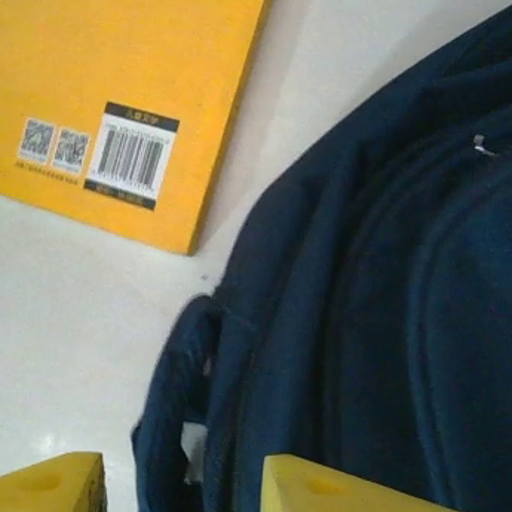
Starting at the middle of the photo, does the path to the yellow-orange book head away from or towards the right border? away from
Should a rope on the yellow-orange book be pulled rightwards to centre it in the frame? yes
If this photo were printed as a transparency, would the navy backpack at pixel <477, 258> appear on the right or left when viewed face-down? left
